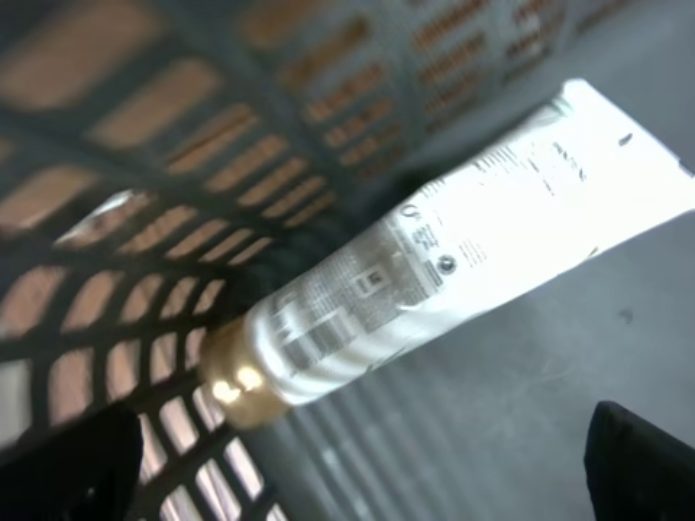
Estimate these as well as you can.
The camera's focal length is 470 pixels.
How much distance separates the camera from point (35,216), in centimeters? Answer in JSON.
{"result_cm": 12.0}

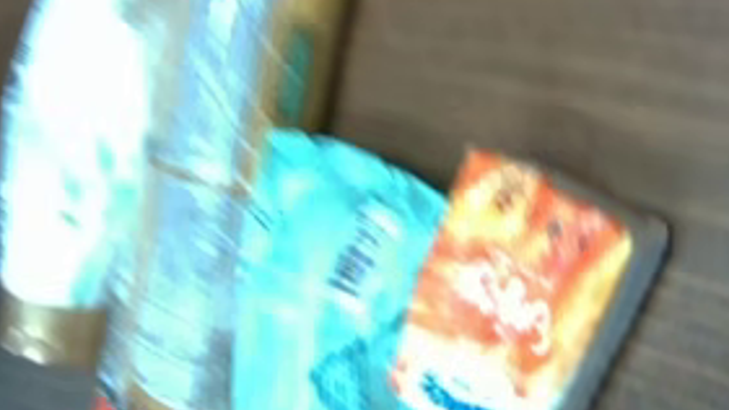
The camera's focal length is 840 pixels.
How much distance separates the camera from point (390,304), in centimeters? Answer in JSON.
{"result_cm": 24.4}

